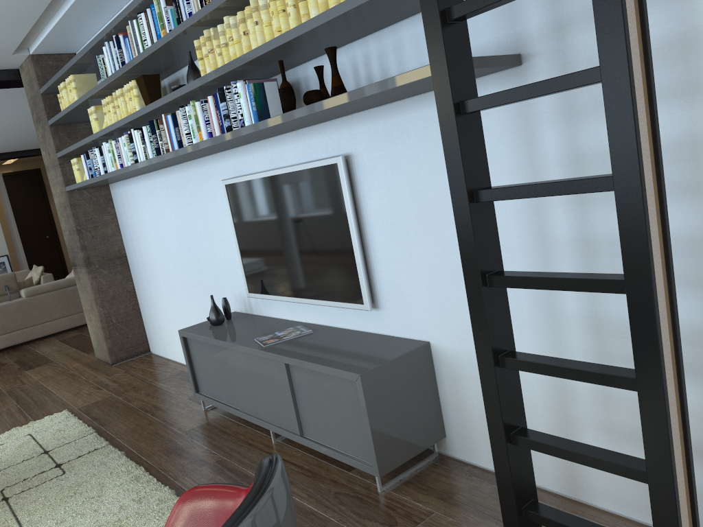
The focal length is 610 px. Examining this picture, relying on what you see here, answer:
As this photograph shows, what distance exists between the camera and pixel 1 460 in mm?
4045

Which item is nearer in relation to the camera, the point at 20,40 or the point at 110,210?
the point at 20,40

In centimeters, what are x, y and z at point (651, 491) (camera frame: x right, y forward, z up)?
(80, 162, -61)

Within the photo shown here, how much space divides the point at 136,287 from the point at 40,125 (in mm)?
1782

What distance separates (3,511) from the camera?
3303mm

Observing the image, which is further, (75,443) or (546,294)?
(75,443)

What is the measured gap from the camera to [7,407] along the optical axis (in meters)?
5.27

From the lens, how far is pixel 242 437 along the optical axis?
373 centimetres

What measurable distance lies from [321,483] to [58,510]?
1.43m

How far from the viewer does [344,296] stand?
10.8 feet

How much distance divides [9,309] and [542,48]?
760cm

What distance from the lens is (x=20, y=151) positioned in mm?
12614

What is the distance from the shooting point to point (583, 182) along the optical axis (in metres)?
1.58

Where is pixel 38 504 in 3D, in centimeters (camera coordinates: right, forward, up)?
(-171, 333, -132)

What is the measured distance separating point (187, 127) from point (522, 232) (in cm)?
214

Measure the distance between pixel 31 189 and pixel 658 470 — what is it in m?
16.4

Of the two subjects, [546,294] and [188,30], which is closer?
[546,294]

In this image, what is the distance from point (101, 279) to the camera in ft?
19.4

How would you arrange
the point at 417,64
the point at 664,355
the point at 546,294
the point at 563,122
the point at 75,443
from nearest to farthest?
the point at 664,355 < the point at 563,122 < the point at 546,294 < the point at 417,64 < the point at 75,443

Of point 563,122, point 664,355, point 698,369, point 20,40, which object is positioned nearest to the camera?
point 664,355

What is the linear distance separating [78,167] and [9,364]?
9.58ft

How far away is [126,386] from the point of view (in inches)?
206

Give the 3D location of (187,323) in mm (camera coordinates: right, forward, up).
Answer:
(-1418, 5272, -520)
